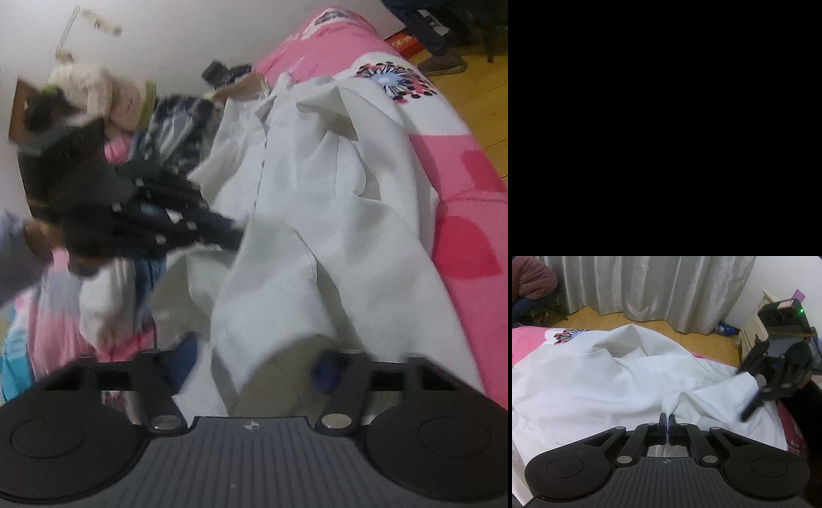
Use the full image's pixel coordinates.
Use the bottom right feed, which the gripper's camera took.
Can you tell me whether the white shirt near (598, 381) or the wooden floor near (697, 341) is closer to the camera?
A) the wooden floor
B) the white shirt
B) the white shirt
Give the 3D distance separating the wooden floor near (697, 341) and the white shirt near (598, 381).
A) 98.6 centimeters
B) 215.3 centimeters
A) 98.6 centimeters
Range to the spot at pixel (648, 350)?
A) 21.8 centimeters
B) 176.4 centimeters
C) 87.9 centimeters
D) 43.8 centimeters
A) 21.8 centimeters
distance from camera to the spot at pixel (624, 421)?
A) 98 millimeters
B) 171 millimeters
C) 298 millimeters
B) 171 millimeters
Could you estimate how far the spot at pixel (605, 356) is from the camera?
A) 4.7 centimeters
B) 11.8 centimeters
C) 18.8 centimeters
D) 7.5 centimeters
C) 18.8 centimeters
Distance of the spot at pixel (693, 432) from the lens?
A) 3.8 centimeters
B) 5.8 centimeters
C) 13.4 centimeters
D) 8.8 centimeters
D) 8.8 centimeters
